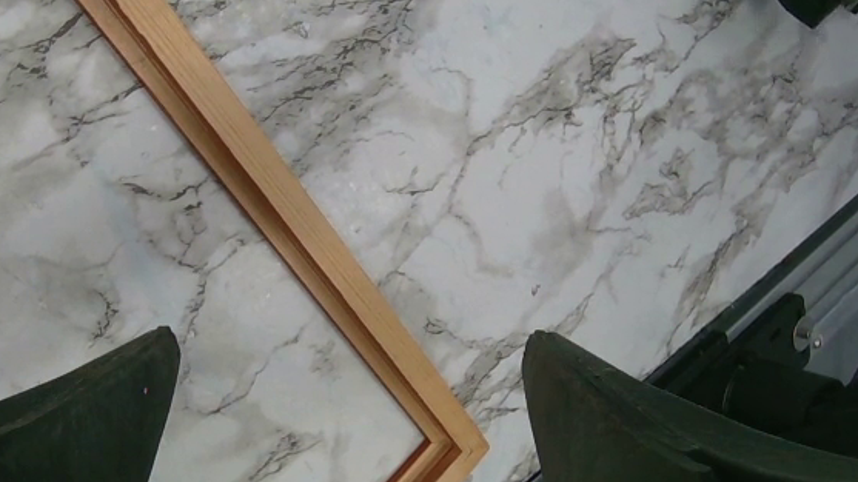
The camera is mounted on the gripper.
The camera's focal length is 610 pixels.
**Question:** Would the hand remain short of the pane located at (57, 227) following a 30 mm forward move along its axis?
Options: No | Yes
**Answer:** Yes

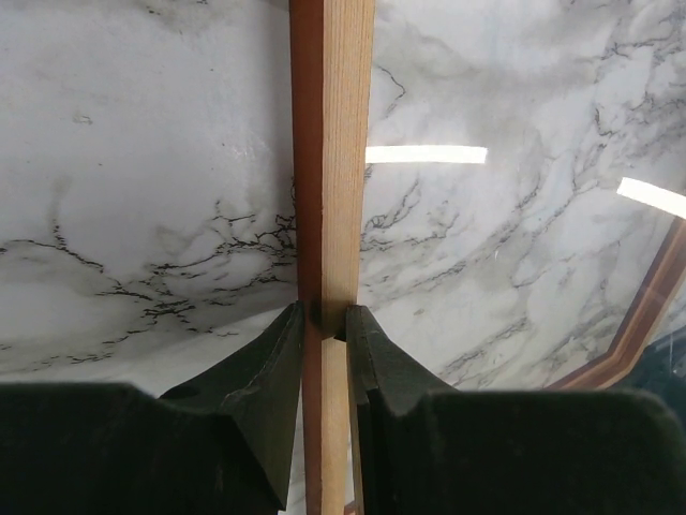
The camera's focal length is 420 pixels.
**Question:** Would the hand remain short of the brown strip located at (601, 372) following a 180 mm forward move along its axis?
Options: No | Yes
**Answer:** No

